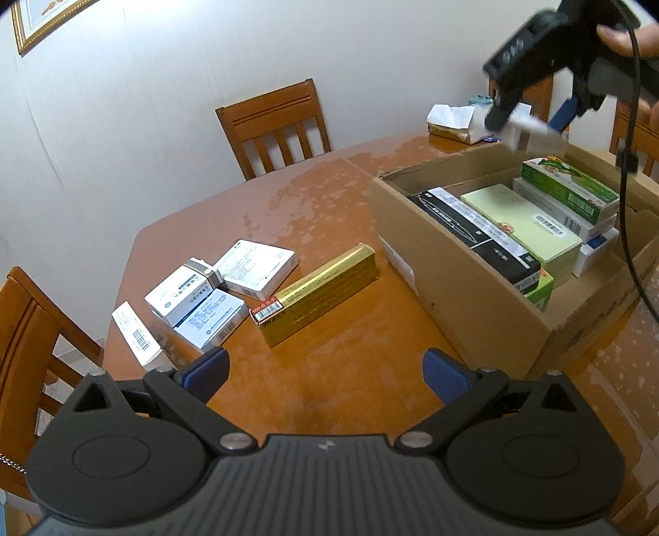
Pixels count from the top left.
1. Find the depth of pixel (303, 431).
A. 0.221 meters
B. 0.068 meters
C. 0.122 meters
A.
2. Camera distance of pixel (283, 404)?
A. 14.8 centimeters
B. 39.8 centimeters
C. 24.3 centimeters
C.
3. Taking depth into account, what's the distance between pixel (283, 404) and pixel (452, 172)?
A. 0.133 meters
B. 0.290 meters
B.
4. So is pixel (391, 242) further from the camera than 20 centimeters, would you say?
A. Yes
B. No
A.
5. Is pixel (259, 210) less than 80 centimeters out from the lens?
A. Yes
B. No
A.
